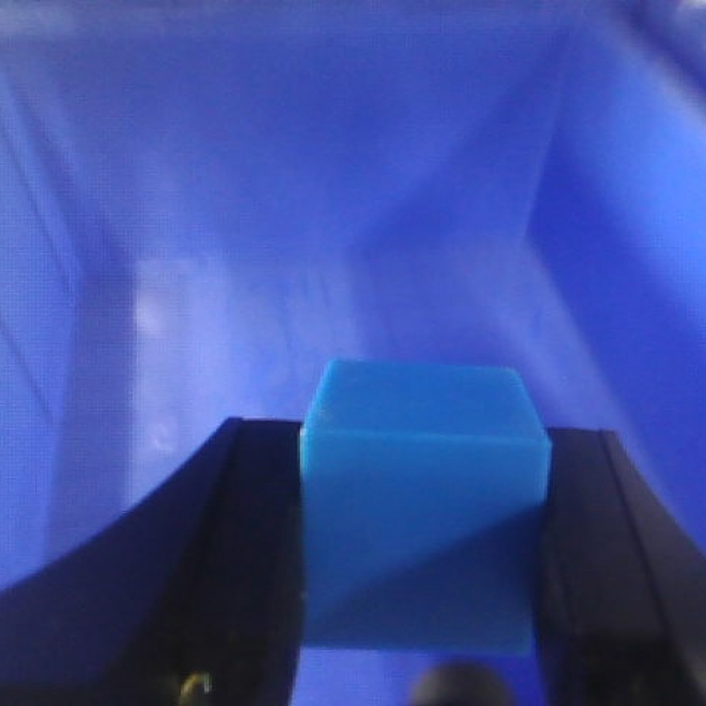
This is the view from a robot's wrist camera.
Question: So if the blue bin at (x=208, y=202) were to go to where the blue block at (x=427, y=456) is, what's that move in the camera's left/right, up/down and forward/back?
Answer: Right: 4.7 inches; down: 3.5 inches; back: 13.9 inches

Question: Fingers open to 0.6 inches. Is the blue block at (x=427, y=456) too wide for them? Yes or no?
Answer: Yes

